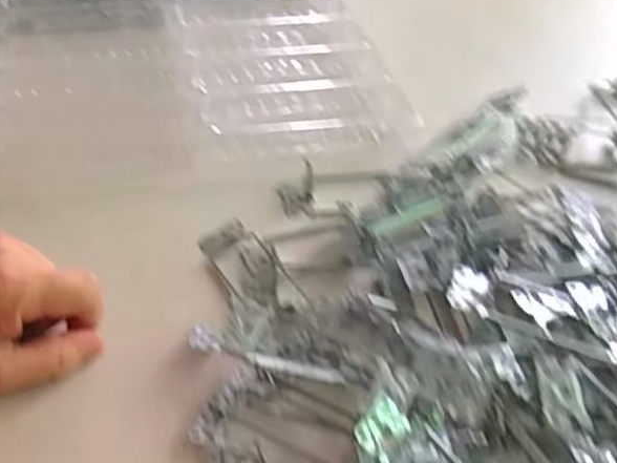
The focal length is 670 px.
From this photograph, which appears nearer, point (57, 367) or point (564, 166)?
point (57, 367)

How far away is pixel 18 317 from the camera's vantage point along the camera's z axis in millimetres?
353

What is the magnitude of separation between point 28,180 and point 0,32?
17.9 centimetres

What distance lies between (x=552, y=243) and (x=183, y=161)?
0.263 metres

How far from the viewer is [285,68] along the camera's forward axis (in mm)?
615

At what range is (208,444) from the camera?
368 mm

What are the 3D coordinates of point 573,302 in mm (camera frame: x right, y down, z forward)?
(151, 41, 439)

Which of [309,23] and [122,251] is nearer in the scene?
[122,251]

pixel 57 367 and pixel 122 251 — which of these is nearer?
pixel 57 367

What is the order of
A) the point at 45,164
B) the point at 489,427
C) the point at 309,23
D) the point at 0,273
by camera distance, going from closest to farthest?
the point at 0,273 < the point at 489,427 < the point at 45,164 < the point at 309,23

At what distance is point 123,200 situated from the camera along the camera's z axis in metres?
0.488

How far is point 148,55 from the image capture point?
1.946 ft

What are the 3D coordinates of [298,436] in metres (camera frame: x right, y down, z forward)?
(-0.007, 0.112, 0.382)

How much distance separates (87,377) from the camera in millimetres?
387

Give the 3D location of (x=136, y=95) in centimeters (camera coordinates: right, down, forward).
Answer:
(-14.7, -11.7, 55.9)

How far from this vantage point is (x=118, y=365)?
0.396m

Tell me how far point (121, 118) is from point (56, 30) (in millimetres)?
146

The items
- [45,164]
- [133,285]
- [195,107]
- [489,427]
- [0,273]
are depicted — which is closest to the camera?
[0,273]

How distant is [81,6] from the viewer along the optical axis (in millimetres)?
625

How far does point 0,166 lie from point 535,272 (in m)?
0.379

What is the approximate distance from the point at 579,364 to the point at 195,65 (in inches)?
14.90

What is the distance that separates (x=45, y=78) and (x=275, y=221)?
0.808ft

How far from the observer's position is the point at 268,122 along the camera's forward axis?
573 mm
